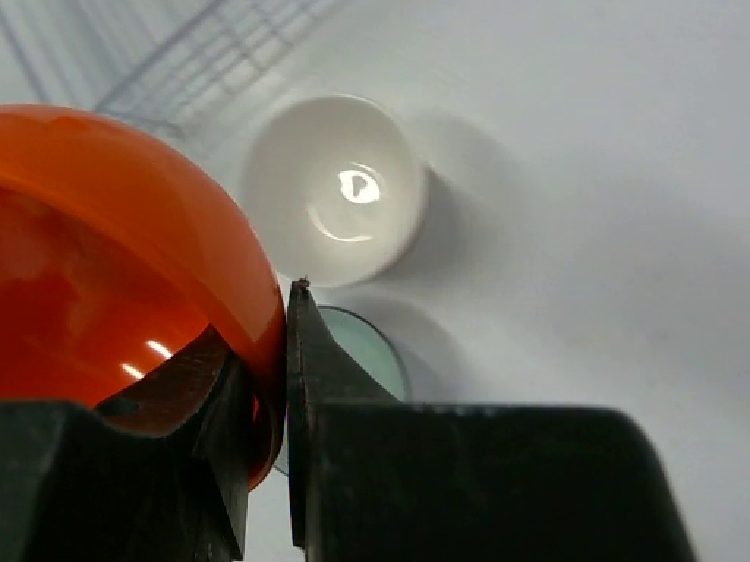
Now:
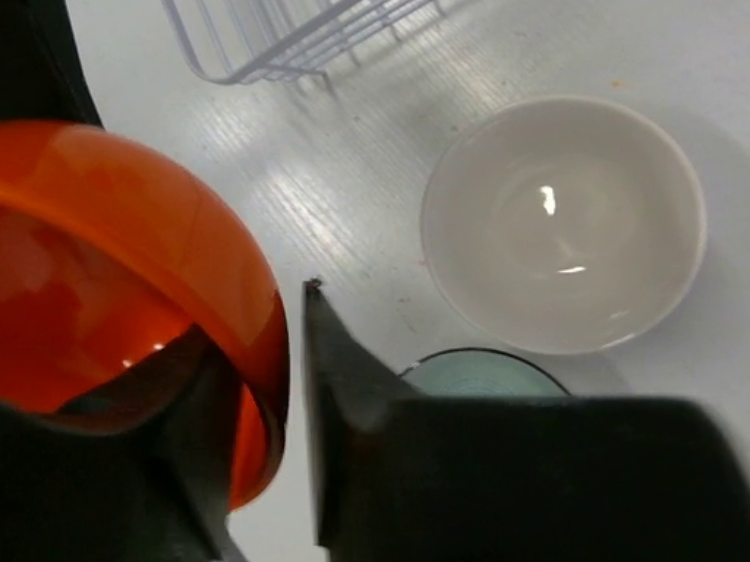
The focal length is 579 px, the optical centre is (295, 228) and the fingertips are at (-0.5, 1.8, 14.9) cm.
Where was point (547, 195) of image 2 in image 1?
[341, 181]
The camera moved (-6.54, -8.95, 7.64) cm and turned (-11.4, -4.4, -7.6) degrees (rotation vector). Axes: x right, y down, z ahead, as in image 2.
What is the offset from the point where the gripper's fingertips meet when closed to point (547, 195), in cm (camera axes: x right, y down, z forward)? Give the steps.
Same point in image 1: (341, 181)
Lens distortion: small
Without the rotation = (341, 181) rotated by (11.4, 4.4, 7.6) degrees = (403, 71)
Parallax in x = 403 - 547 = -144 px
Pixels from centre = 403 - 295 = 108 px
Depth = (focal length · move right - pixels from centre · move ahead) / parallax = (579 · (-6.54) - 108 · 7.64) / (-144) = (-3786.66 - 825.12) / (-144) = -4611.78 / (-144) = 32.0 cm
Right of the camera = (x - centre x) · depth / focal length = (547 - 295) · 32.0 / 579 = 13.9 cm
Down from the camera = (y - centre y) · depth / focal length = (195 - 228) · 32.0 / 579 = -1.8 cm
From the fingertips = (right, down, depth) - fingertips = (13.9, -1.8, 32.0) - (-0.5, 1.8, 14.9) = (14.4, -3.6, 17.1) cm
Would closing now pinch that exact spot? no
